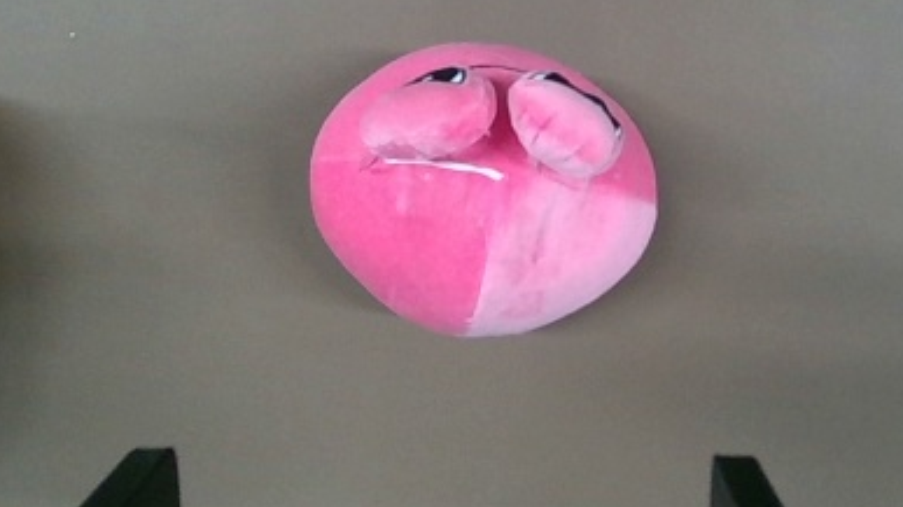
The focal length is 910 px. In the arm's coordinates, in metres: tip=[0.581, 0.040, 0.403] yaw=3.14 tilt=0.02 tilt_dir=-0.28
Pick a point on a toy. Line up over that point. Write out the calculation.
Toy: at (479, 181)
Where the gripper would land: (497, 214)
Gap right in the picture ≈ -0.008 m
Gap up in the picture ≈ 0.016 m
Picture right, in the arm's axes = (cos(yaw), sin(yaw)) = (cos(3.14), sin(3.14)) = (-1.000, 0.002)
Picture up, in the arm's axes = (-sin(yaw), cos(yaw)) = (-0.002, -1.000)
Move = gap right × picture right + gap up × picture up = -0.008 × (-1.000, 0.002) + 0.016 × (-0.002, -1.000) = (0.008, -0.016) m
Target = tip + move = (0.581, 0.040) + (0.008, -0.016) = (0.589, 0.024) m
Distance to move = √(0.008² + (-0.016)²) = 0.018 m
Lined up before moving (within 0.02 m)? 0.018 < 0.02, so yes
